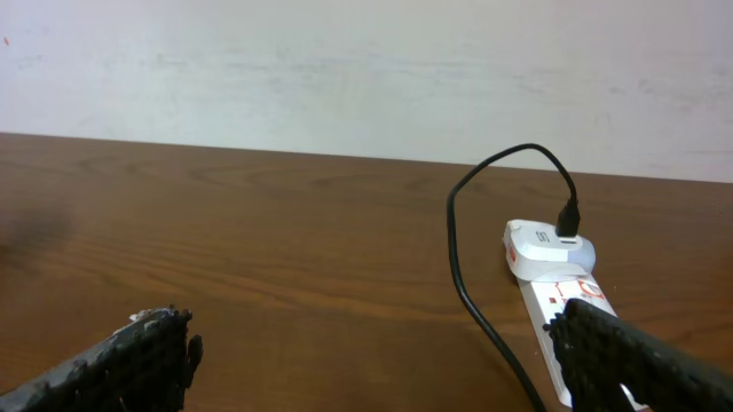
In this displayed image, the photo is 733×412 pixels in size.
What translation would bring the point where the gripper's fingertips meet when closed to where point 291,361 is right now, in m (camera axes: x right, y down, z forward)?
(-0.056, 0.087, 0.193)

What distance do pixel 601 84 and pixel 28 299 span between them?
2.399 feet

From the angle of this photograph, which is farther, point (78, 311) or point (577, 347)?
point (78, 311)

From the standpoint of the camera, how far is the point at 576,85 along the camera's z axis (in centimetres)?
53.5

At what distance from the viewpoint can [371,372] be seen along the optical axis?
27.9 centimetres

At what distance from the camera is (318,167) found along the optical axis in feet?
1.955

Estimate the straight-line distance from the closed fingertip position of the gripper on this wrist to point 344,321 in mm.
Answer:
238

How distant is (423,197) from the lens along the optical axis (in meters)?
0.513

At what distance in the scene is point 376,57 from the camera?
55.5cm

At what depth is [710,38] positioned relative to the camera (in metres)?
0.484

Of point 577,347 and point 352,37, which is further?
point 352,37

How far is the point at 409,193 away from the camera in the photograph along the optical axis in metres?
0.519

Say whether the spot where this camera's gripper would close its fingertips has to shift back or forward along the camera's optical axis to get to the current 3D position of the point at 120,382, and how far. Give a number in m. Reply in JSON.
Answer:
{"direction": "back", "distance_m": 0.022}

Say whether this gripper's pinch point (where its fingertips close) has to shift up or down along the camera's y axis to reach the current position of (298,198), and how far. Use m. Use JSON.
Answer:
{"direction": "up", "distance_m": 0.042}

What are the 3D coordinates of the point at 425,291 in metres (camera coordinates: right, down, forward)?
(0.059, 0.083, 0.354)

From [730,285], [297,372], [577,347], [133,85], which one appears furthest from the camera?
[133,85]

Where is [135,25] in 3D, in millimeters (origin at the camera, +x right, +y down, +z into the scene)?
(-359, -282, 580)

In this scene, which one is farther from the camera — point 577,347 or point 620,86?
point 620,86

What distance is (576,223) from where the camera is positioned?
334mm

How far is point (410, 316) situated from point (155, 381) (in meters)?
0.267

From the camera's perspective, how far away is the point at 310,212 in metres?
0.478

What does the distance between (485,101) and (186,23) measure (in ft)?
1.556

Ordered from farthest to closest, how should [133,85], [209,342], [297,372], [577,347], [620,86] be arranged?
[133,85] → [620,86] → [209,342] → [297,372] → [577,347]

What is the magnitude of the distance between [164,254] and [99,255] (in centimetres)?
7.1

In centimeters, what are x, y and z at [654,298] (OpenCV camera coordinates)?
(27.9, 9.0, 35.2)

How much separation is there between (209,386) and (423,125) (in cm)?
46.7

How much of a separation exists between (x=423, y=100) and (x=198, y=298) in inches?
16.53
